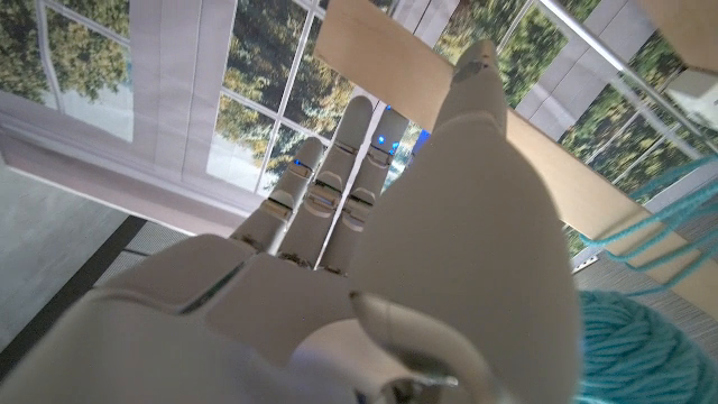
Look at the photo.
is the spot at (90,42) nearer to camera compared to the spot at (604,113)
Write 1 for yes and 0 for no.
1
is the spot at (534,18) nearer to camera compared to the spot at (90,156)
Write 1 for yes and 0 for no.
1
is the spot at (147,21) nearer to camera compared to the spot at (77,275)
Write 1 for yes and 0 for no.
1
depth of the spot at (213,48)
Somewhere near 451 millimetres.
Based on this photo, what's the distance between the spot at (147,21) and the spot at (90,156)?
I get 334 millimetres.
